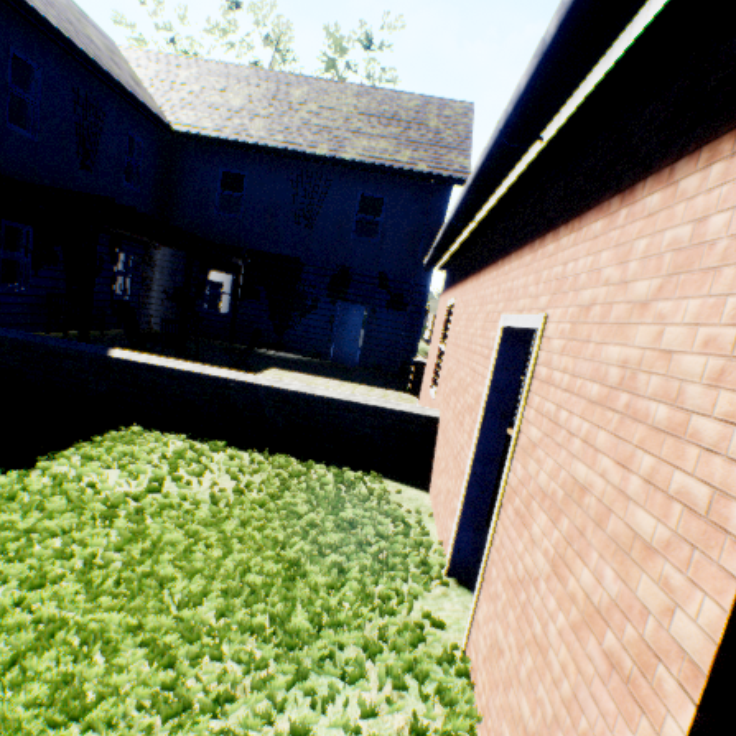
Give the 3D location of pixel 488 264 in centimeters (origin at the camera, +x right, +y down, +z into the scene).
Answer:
(124, -105, 561)

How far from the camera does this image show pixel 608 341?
2.13 m

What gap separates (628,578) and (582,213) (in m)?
1.93

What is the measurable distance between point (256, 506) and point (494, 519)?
2520 mm

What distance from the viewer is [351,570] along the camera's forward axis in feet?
12.8

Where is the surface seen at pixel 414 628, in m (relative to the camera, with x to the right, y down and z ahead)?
(0.30, 1.72, 3.33)

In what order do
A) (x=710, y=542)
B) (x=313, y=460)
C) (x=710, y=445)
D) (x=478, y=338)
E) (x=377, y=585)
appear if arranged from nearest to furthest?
(x=710, y=542)
(x=710, y=445)
(x=377, y=585)
(x=478, y=338)
(x=313, y=460)

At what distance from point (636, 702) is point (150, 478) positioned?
15.4 feet

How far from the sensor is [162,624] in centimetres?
286

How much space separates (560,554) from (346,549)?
248cm

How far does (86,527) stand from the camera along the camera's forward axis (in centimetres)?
388

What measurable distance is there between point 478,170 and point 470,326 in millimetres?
2097

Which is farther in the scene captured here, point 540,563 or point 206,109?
point 206,109

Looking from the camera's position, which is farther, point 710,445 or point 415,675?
point 415,675

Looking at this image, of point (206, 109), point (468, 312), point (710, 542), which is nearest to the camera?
point (710, 542)

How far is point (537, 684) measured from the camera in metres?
2.05

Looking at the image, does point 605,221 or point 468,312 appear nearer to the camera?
point 605,221

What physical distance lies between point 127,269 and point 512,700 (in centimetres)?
1855

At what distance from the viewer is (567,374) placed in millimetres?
2514

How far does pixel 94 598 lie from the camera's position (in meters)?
3.04

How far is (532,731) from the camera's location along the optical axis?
6.52 feet

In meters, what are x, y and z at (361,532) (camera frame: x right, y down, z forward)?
(-0.06, 1.55, 4.80)

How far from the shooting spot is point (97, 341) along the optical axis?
549 inches
